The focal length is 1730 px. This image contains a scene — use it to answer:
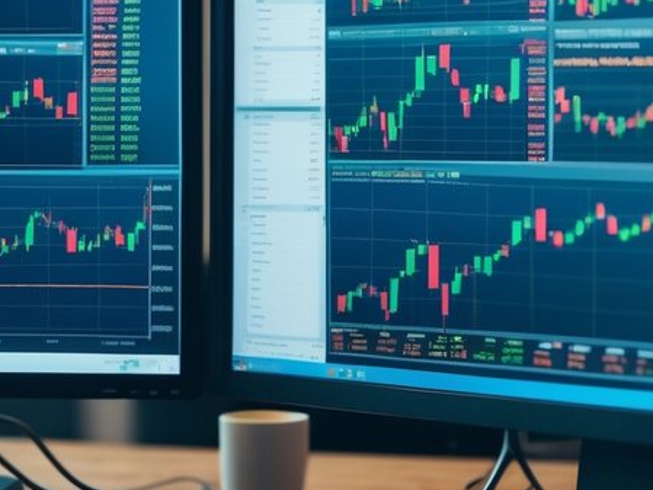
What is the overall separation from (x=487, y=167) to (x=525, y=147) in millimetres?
31

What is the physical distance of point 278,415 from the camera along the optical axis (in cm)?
144

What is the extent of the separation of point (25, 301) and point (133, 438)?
2.69 feet

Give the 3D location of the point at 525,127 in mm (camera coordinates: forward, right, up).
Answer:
(1176, 132, 79)

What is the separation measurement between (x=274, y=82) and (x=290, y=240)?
0.12 metres

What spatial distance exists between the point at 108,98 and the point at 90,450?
47cm

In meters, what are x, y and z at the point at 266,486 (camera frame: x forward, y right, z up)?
(1.39, -0.05, -0.19)

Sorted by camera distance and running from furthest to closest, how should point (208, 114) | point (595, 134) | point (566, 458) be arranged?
point (566, 458)
point (208, 114)
point (595, 134)

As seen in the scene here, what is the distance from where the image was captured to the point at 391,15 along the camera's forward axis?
1222mm

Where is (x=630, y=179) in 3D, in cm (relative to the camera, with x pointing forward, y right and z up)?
(113, 19, 4)

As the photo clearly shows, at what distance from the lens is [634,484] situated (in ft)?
4.05

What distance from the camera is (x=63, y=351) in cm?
129

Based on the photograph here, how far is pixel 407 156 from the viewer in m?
1.22

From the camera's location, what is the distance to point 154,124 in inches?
50.9

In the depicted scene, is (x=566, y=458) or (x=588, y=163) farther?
(x=566, y=458)

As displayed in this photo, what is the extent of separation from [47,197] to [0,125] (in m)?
0.06

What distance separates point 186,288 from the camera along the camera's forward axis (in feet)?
4.25

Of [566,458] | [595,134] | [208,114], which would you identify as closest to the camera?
[595,134]

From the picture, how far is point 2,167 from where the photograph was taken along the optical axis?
1.29 meters

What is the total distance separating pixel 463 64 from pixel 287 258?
0.19 meters

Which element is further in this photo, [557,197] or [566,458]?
[566,458]

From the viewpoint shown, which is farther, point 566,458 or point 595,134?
point 566,458

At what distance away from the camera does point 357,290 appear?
4.08 ft
